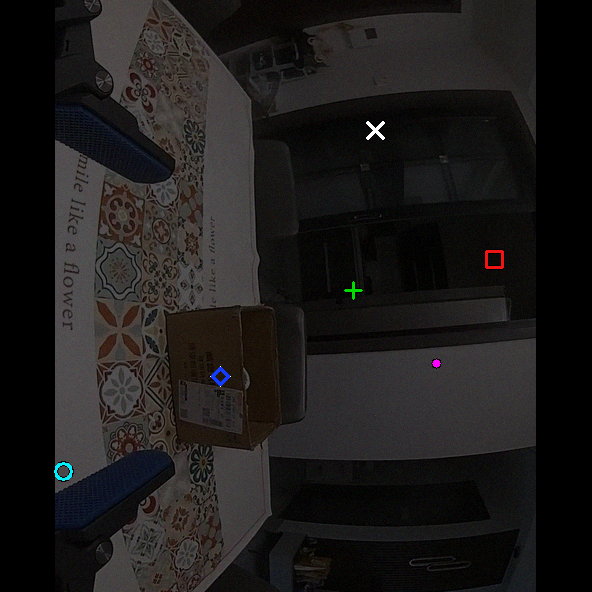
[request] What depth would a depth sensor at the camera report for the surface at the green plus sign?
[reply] ~361.0 cm
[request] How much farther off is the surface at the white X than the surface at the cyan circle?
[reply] ~158.4 cm
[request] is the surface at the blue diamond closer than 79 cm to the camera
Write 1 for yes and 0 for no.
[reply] 1
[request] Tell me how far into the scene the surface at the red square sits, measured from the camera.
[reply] ~312.3 cm
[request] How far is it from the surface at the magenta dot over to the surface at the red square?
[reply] ~234.3 cm
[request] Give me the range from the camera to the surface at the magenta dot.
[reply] ~151.5 cm
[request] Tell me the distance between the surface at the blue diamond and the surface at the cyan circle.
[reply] ~28.2 cm
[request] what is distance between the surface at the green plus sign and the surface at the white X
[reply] ~201.2 cm
